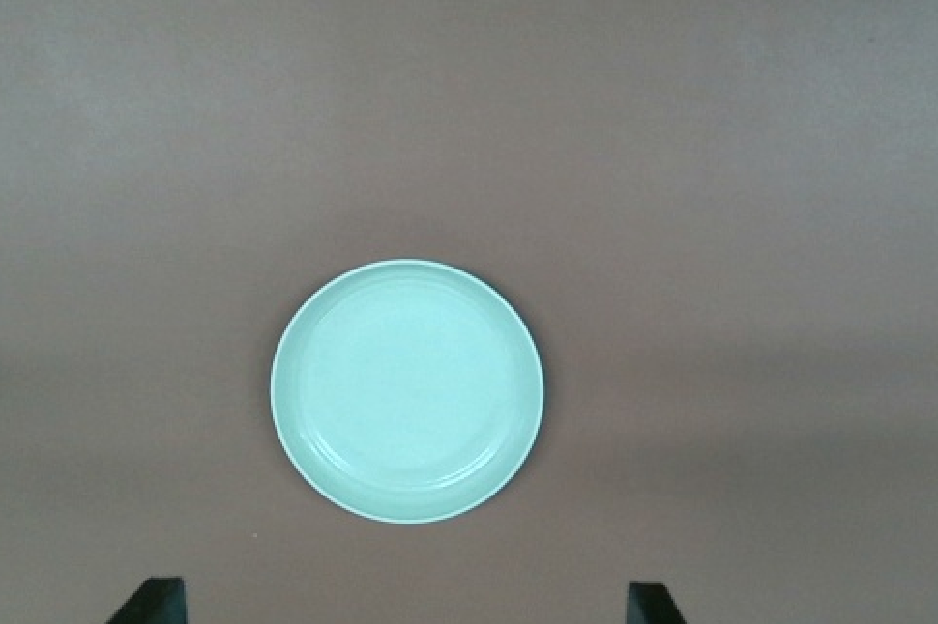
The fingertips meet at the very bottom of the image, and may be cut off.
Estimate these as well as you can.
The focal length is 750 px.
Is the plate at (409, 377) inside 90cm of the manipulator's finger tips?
yes
